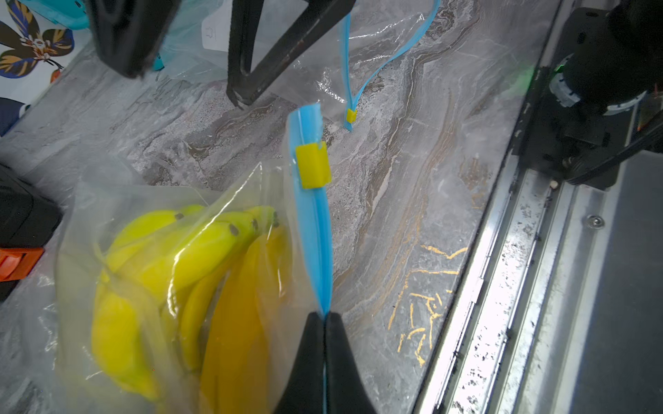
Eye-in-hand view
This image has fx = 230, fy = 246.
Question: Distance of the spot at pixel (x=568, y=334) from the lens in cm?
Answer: 18.3

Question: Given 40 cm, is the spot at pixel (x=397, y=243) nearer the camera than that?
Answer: yes

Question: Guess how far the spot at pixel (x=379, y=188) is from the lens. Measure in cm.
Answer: 25.0

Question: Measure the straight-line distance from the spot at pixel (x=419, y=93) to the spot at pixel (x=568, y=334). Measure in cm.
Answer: 25.0

